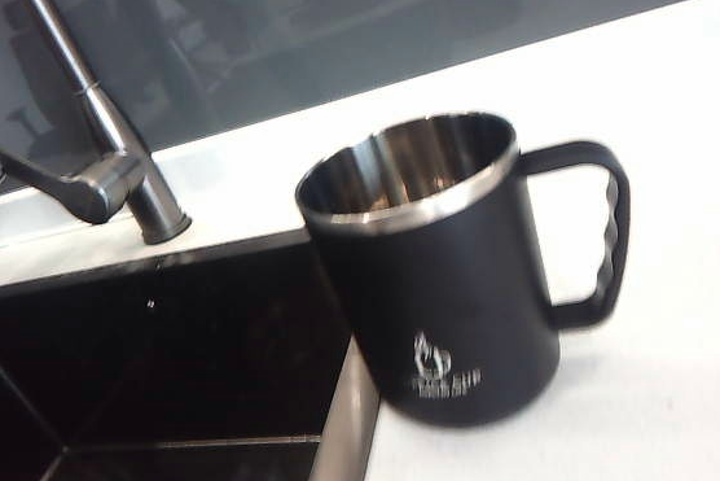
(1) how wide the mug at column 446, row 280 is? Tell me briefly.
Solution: The width of the mug at column 446, row 280 is 4.3 in.
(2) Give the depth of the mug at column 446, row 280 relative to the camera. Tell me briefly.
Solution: In this image, the depth of the mug at column 446, row 280 is roughly 7.8 in.
